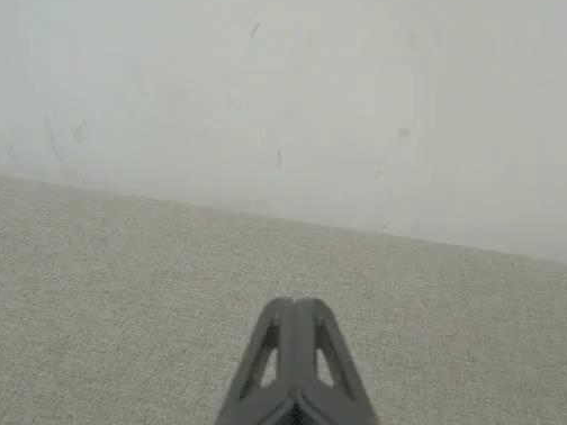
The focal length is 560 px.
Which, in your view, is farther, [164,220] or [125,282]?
[164,220]

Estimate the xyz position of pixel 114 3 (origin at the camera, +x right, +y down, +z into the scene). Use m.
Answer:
(-0.163, -0.199, 0.547)

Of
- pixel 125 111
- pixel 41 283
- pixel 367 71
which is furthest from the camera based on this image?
pixel 125 111

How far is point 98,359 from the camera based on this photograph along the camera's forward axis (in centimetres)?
29.5

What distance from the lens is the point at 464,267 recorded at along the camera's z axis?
16.33 inches

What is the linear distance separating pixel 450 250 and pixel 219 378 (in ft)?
0.757

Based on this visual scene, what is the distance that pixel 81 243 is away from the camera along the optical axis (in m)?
0.401

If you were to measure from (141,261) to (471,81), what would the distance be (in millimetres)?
332

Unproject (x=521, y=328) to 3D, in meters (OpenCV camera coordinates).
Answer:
(0.152, 0.075, 0.349)

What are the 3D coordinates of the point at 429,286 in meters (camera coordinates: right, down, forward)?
(0.101, 0.052, 0.385)

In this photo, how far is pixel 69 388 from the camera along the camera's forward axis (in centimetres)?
27.6

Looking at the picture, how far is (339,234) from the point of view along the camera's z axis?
0.445 meters

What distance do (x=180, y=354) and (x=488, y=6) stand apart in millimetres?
380

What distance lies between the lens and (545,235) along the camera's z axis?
0.568 meters

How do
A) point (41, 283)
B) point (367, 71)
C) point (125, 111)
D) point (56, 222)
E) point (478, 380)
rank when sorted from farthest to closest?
point (125, 111) → point (367, 71) → point (56, 222) → point (41, 283) → point (478, 380)

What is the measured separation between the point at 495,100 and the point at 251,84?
23.1 cm

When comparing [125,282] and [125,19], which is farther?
[125,19]

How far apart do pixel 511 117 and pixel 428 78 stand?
0.086 metres

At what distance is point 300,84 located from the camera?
1.789 feet

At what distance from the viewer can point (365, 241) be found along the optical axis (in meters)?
0.441

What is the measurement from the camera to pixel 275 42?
530mm

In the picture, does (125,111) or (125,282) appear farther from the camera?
(125,111)

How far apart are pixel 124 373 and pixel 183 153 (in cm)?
36.0
